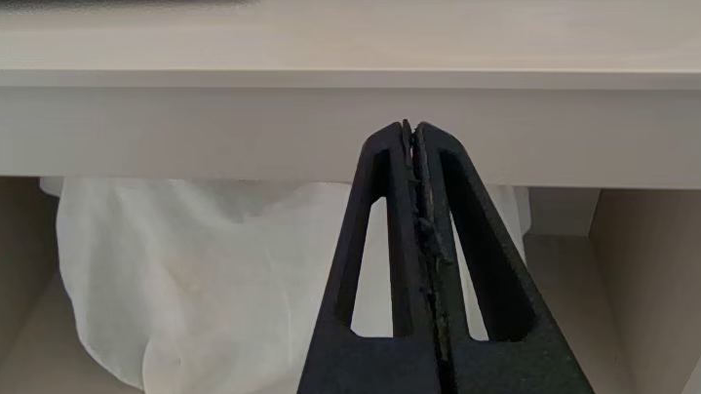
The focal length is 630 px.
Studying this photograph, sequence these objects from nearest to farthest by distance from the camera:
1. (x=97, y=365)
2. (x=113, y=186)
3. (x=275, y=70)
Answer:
(x=275, y=70), (x=113, y=186), (x=97, y=365)

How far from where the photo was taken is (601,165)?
0.46 meters

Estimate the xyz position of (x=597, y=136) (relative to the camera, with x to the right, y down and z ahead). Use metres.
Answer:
(0.171, -0.043, 0.436)

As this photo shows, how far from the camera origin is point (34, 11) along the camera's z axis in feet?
1.61

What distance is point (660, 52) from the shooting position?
414 mm

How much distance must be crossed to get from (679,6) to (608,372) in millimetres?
499

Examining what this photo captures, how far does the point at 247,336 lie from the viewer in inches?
28.30

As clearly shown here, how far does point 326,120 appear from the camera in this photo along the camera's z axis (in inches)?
17.36

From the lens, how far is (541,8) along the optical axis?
18.44 inches

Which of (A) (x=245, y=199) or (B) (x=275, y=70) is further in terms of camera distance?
(A) (x=245, y=199)

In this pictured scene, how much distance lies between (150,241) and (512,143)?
0.42m

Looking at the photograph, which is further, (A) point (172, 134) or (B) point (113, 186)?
(B) point (113, 186)

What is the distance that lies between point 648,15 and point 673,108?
0.08 metres

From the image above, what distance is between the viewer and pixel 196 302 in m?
0.71

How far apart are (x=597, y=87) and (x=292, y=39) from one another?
0.21m

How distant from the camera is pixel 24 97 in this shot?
0.44m

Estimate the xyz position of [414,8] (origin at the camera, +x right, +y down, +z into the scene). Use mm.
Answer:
(48, -145, 476)

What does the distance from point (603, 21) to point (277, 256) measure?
392 mm

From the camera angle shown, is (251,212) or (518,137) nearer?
(518,137)

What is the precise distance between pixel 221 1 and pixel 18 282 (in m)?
0.58

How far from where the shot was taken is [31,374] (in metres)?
0.82

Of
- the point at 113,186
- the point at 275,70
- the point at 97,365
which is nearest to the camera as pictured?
the point at 275,70

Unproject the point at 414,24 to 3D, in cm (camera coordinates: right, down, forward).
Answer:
(4.5, -12.6, 45.4)
